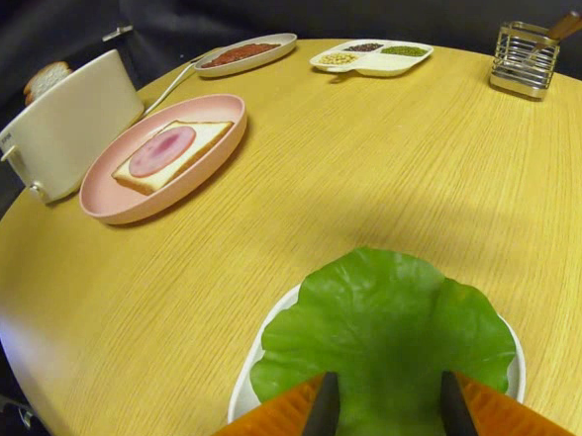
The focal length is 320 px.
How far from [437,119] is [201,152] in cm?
23.9

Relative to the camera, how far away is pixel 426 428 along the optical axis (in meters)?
0.104

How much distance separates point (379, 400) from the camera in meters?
0.120

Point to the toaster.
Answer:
(69, 125)

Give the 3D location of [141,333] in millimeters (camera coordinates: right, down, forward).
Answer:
(-124, 93, 219)

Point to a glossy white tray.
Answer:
(244, 392)

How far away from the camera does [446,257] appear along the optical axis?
18.6 cm

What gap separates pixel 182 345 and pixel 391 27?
66.8 centimetres

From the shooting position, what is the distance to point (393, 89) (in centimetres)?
36.2

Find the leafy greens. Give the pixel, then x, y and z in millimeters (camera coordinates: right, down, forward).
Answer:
(386,332), at (43, 62, 139)

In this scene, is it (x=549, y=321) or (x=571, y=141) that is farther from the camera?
(x=571, y=141)

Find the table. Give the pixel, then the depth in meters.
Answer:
(445, 174), 0.238 meters

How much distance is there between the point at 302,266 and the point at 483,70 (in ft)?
1.341

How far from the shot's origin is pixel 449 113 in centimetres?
29.9

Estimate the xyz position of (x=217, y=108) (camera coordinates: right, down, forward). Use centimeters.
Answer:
(-10.0, -15.5, 37.9)

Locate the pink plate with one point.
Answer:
(218, 154)

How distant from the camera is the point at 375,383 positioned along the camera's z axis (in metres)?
0.126

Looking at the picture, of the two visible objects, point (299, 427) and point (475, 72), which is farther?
point (475, 72)

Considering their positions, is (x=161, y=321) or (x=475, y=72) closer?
(x=161, y=321)

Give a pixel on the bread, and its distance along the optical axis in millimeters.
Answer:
[173,154], 311 millimeters

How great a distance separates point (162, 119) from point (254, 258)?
287 mm

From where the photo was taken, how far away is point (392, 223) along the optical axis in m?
0.219

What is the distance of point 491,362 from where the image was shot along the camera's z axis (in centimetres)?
11.4
